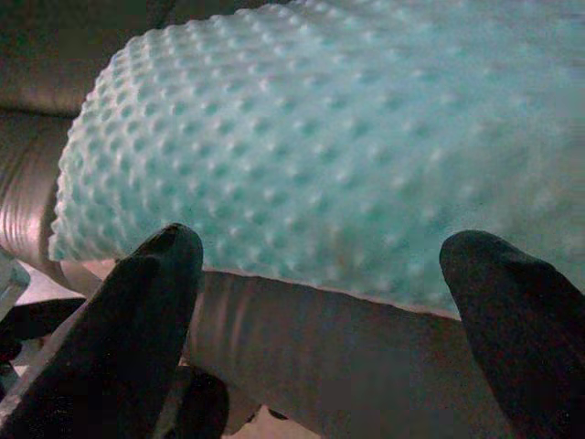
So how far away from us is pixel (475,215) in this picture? 4.9 inches
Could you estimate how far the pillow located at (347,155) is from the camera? 5.5 inches
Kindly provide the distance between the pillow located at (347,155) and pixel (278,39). 3.1 inches
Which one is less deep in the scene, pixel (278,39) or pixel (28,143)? Pixel (278,39)
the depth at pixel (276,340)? 10.0 inches
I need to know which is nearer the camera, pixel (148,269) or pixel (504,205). Pixel (148,269)
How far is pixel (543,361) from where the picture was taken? 2.5 inches
